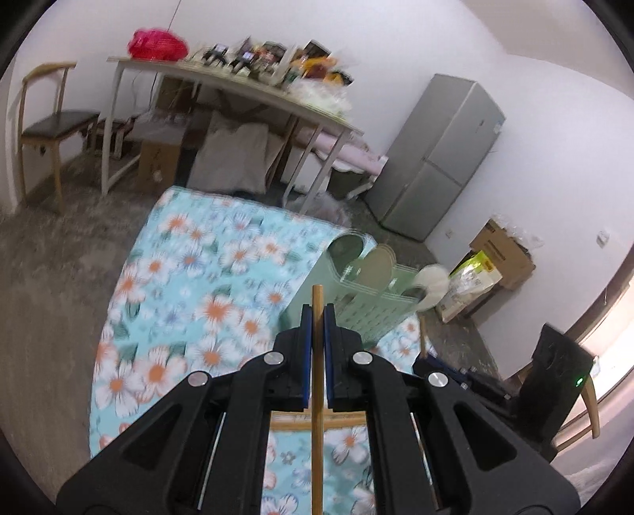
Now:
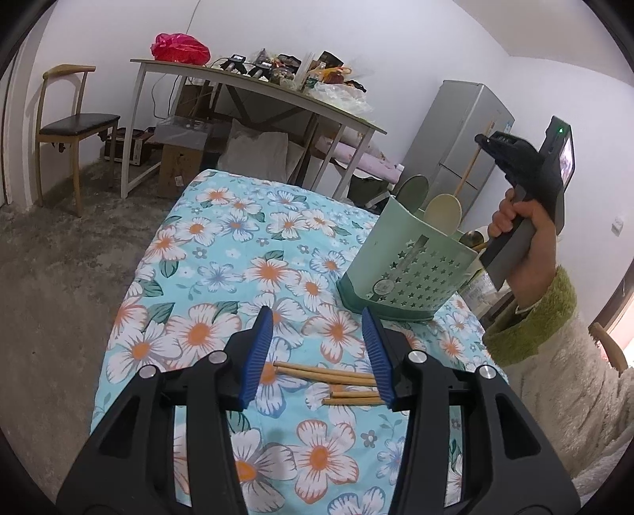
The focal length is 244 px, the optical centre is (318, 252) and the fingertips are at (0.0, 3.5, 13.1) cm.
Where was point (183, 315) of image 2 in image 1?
[144, 358]
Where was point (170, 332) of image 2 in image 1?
[136, 371]
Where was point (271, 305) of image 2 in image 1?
[212, 347]
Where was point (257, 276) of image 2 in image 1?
[205, 315]
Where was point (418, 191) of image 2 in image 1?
[351, 247]
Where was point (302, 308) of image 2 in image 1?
[239, 348]
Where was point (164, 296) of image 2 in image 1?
[130, 338]
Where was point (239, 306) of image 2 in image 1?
[187, 347]
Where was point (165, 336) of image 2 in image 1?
[132, 374]
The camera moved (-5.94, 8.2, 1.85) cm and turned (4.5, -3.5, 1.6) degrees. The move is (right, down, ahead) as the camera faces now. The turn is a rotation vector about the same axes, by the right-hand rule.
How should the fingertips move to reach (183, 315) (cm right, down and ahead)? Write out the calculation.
Same point in image 1: (144, 358)
Lens distortion: too large to triangulate
Depth by eye ≈ 18.3 cm
Right of the camera ≈ -11.7 cm
Down from the camera ≈ 5.5 cm
Offset = (right, down, depth) − fingertips = (-11.7, 5.5, 18.3) − (0.0, 3.5, 13.1) = (-11.7, 2.0, 5.2) cm
Would the fingertips close on that exact spot? no
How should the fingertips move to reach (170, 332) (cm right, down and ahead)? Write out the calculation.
Same point in image 1: (136, 371)
Lens distortion: too large to triangulate
Depth by eye ≈ 16.8 cm
Right of the camera ≈ -12.3 cm
Down from the camera ≈ 6.7 cm
Offset = (right, down, depth) − fingertips = (-12.3, 6.7, 16.8) − (0.0, 3.5, 13.1) = (-12.3, 3.2, 3.7) cm
Would the fingertips close on that exact spot? no
